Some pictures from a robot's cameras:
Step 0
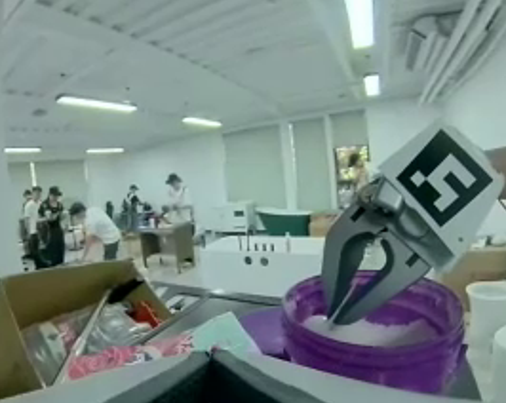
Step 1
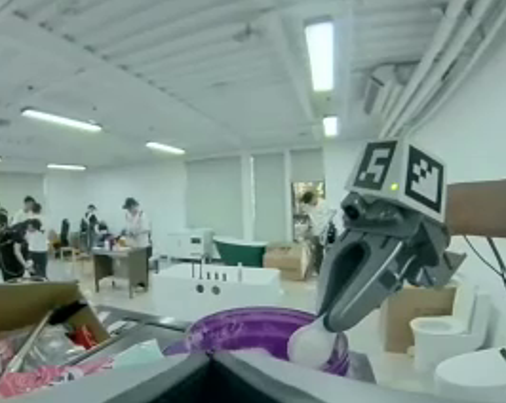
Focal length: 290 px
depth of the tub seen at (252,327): 0.35 metres.
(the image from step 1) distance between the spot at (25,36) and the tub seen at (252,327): 2.52 metres.
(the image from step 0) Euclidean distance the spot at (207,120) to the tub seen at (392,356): 4.93 metres.
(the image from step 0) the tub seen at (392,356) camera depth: 0.18 metres.
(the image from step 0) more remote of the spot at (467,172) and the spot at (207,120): The spot at (207,120).
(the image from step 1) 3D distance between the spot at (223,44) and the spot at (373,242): 2.60 metres.
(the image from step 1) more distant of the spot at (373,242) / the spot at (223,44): The spot at (223,44).
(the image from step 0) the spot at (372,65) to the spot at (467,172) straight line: 4.08 metres.
